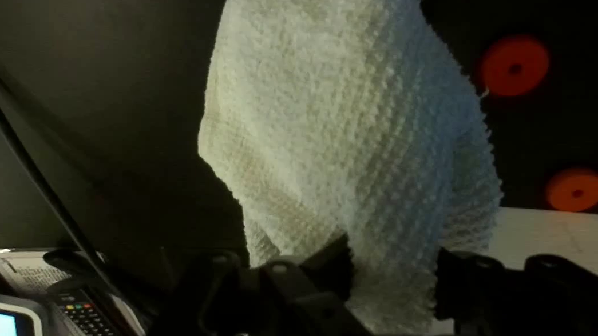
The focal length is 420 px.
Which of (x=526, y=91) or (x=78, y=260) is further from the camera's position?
(x=78, y=260)

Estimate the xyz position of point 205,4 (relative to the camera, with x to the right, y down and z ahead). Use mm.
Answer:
(-57, -98, 257)

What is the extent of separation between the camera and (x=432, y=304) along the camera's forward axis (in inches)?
5.18

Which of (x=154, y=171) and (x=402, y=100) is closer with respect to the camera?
(x=402, y=100)

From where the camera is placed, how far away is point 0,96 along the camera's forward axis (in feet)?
1.046

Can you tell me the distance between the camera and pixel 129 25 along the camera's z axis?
0.271 meters

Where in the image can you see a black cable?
[16, 142]

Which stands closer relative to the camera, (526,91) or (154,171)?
(526,91)

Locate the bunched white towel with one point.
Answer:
[342, 119]

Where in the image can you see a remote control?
[96,322]

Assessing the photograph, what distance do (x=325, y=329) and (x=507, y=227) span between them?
0.982ft

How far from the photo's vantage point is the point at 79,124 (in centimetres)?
32.6

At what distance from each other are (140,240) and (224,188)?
12.1 centimetres

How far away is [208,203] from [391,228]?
26.0 centimetres

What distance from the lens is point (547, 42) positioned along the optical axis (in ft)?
0.803

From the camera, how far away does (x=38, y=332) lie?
1.494 feet

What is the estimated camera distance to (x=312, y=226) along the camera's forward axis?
14.7 cm

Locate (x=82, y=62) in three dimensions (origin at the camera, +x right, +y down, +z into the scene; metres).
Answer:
(-0.150, -0.073, 0.292)

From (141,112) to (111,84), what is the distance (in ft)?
0.090

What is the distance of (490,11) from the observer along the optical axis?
238mm
